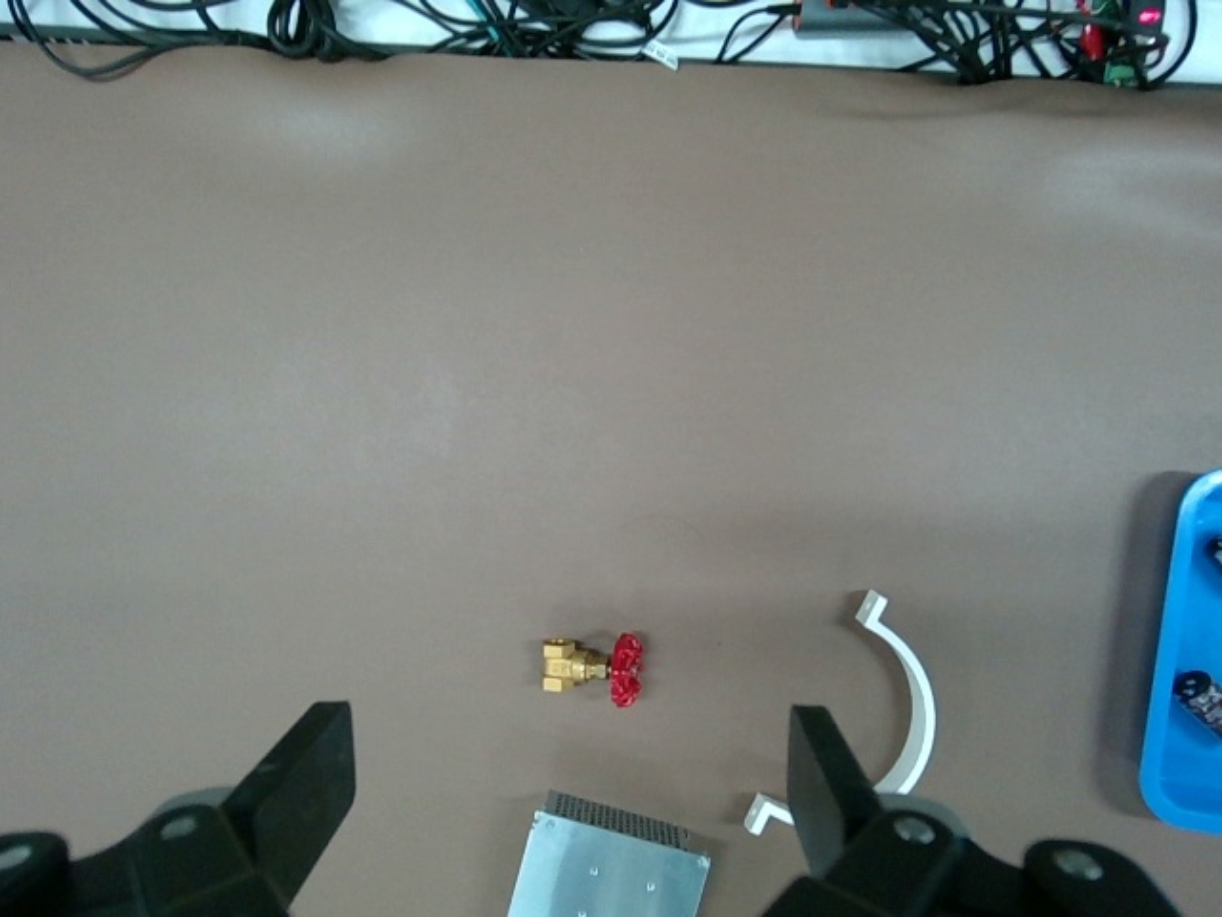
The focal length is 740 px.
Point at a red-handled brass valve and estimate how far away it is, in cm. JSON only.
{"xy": [569, 663], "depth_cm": 53.8}
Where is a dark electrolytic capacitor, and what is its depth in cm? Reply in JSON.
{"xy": [1194, 702], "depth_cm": 53.4}
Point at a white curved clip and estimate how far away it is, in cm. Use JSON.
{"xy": [905, 772], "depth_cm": 54.0}
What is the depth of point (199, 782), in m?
0.563
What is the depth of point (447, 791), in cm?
56.1
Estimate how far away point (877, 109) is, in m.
0.566
